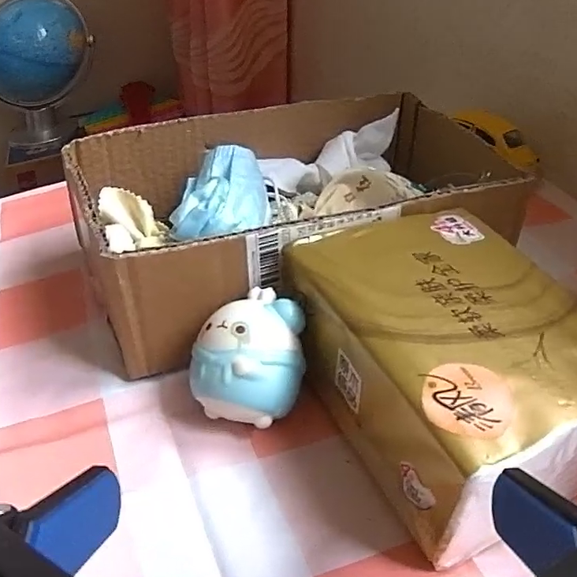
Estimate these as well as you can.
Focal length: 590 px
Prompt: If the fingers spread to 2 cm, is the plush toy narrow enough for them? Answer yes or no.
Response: No

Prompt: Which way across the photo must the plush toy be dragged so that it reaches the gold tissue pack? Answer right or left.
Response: Right

